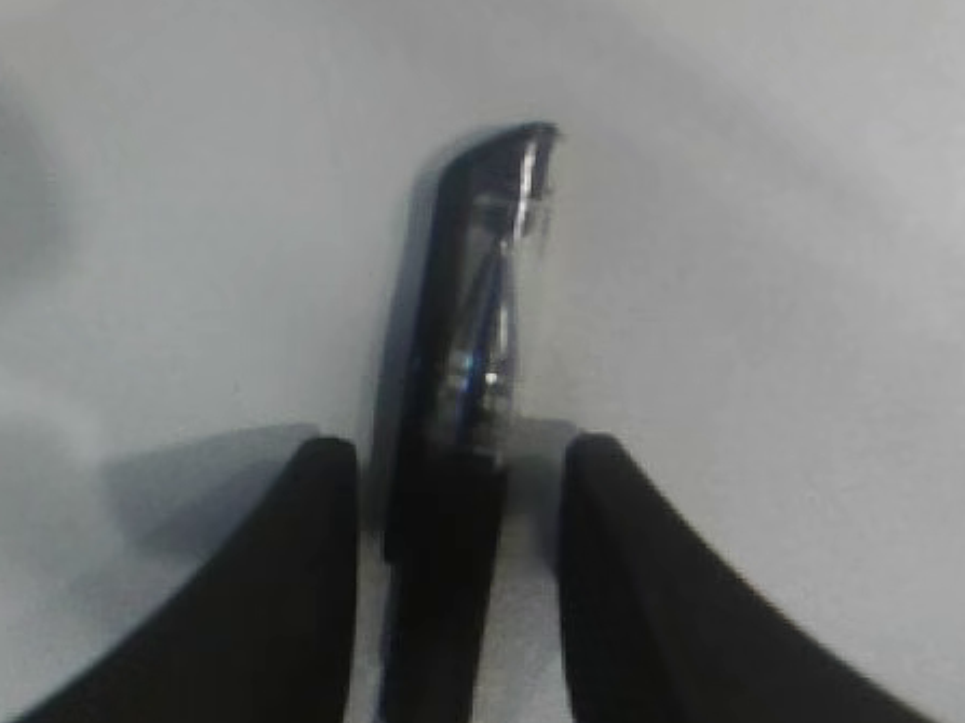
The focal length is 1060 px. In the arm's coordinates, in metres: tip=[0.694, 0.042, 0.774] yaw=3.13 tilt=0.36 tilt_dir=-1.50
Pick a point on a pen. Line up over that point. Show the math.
Pen: at (471, 404)
Where the gripper would land: (459, 515)
Error right in the image ~ 0.001 m
Error up in the image ~ 0.013 m
Image right, in the arm's axes = (cos(yaw), sin(yaw)) = (cos(3.13), sin(3.13)) = (-1.000, 0.012)
Image up, in the arm's axes = (-sin(yaw), cos(yaw)) = (-0.012, -1.000)
Move = error right * image right + error up * image up = 0.001 * (-1.000, 0.012) + 0.013 * (-0.012, -1.000) = (-0.001, -0.013) m
New position = tip + move = (0.694, 0.042) + (-0.001, -0.013) = (0.693, 0.029) m
Distance to move = sqrt((-0.001)**2 + (-0.013)**2) = 0.013 m
Already lined up (within 0.02 m)? 0.013 < 0.02, so yes
